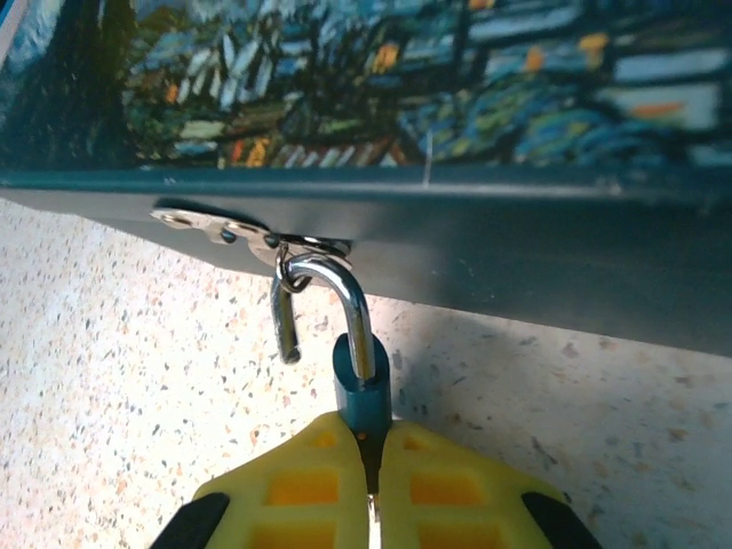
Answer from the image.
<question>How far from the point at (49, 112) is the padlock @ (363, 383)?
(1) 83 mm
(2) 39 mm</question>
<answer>(1)</answer>
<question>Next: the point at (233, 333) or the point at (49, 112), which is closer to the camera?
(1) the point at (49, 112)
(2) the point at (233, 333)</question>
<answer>(1)</answer>
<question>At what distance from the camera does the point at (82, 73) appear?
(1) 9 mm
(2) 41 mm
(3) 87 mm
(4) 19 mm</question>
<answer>(3)</answer>
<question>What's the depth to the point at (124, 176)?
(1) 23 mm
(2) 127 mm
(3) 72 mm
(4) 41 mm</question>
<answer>(3)</answer>
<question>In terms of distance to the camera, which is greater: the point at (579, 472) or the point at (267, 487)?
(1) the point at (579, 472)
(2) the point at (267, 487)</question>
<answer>(1)</answer>
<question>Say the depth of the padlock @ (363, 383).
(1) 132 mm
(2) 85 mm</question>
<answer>(2)</answer>
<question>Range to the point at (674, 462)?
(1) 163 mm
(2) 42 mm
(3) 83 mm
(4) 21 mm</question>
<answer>(3)</answer>
